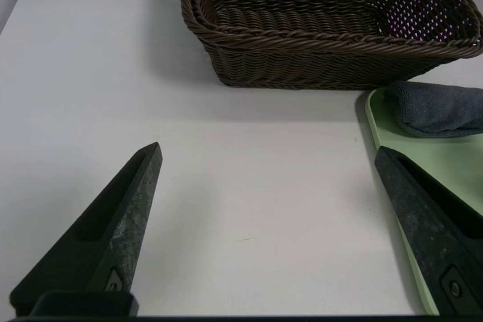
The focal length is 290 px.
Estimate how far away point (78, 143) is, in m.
0.28
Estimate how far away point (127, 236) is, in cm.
8.6
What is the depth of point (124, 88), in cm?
32.4
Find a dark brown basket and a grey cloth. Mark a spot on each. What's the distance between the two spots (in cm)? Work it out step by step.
Dark brown basket: at (330, 58), depth ~ 28.0 cm
Grey cloth: at (446, 108), depth ~ 29.8 cm
Offset in the image plane ~ 13.5 cm
Depth offset = 29.8 - 28.0 = 1.8 cm
Total distance = sqrt(offset in the image plane**2 + depth offset**2) = sqrt(13.5**2 + 1.8**2) = 13.6 cm
